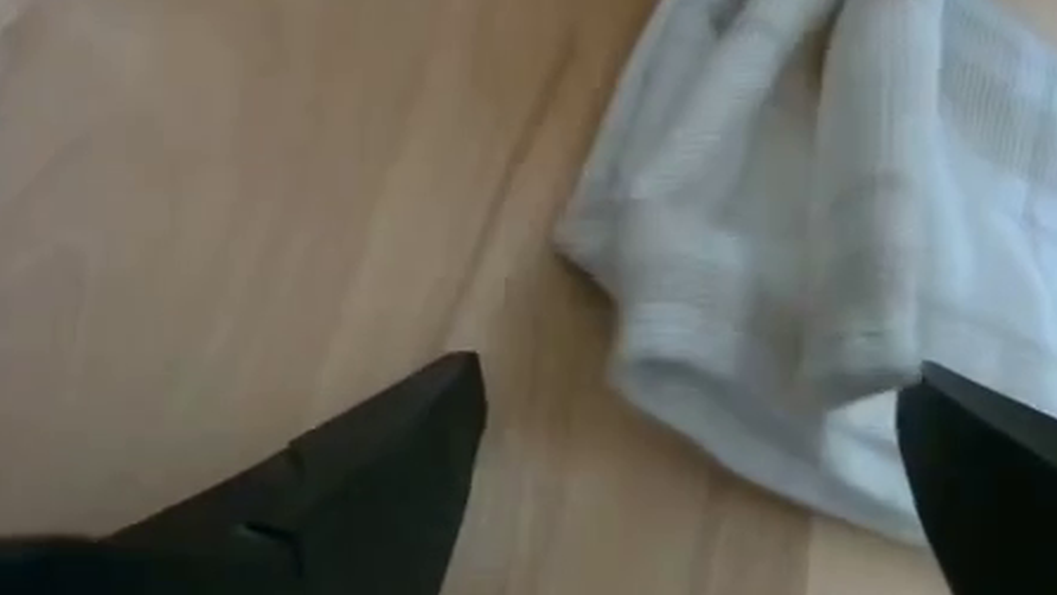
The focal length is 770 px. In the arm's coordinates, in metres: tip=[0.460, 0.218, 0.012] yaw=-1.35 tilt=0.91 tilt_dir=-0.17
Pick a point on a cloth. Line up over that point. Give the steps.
Cloth: at (873, 202)
Going straight down, the gripper lands at: (652, 405)
Offset right in the picture ~ 0.021 m
Offset up in the picture ~ 0.026 m
Picture right, in the arm's axes = (cos(yaw), sin(yaw)) = (cos(-1.35), sin(-1.35)) = (0.219, -0.976)
Picture up, in the arm's axes = (-sin(yaw), cos(yaw)) = (0.976, 0.219)
Move = offset right * picture right + offset up * picture up = 0.021 * (0.219, -0.976) + 0.026 * (0.976, 0.219) = (0.030, -0.015) m
Goal = tip + move = (0.460, 0.218) + (0.030, -0.015) = (0.490, 0.203) m
Length of the move = sqrt(0.030**2 + (-0.015)**2) = 0.034 m
Lined up already (within 0.02 m)? 0.034 >= 0.02, so no
